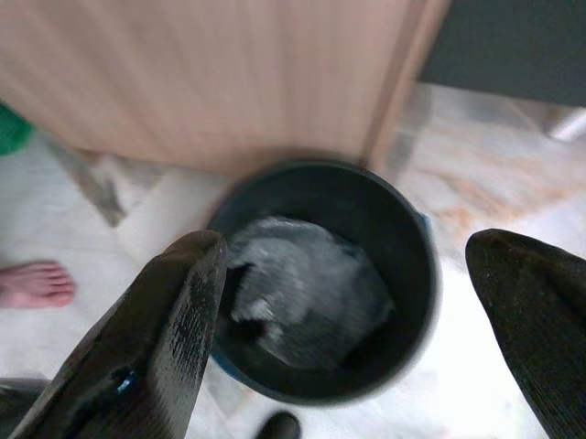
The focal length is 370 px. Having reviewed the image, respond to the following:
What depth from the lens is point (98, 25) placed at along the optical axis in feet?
1.05

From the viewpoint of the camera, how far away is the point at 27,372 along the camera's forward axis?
26.12 inches

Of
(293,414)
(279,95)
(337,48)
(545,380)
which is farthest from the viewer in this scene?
(293,414)

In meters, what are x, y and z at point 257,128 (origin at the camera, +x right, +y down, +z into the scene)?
(-0.044, -0.110, 0.454)

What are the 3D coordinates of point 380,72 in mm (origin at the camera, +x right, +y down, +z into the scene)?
(73, -122, 308)

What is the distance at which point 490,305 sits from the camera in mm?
90

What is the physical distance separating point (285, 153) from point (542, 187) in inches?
21.71

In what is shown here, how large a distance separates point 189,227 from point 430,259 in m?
0.47

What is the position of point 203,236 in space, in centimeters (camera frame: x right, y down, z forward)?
(-2.3, 0.5, 9.3)

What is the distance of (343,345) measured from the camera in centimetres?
58.7

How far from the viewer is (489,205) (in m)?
0.72

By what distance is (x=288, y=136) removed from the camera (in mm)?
460

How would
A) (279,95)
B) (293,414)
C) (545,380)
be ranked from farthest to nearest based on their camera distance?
(293,414), (279,95), (545,380)

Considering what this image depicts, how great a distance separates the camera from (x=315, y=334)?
60.7cm

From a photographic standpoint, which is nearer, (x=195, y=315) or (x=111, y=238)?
(x=195, y=315)

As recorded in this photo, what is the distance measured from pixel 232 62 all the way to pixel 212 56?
18mm

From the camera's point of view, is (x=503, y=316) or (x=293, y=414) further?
(x=293, y=414)

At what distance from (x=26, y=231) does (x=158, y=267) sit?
0.87 metres

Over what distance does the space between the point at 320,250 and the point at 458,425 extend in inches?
15.07

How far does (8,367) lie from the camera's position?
66.8cm

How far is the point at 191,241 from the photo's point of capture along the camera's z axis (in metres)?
0.09

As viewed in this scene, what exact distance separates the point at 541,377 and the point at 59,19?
41.4 centimetres

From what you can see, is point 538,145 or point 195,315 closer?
point 195,315
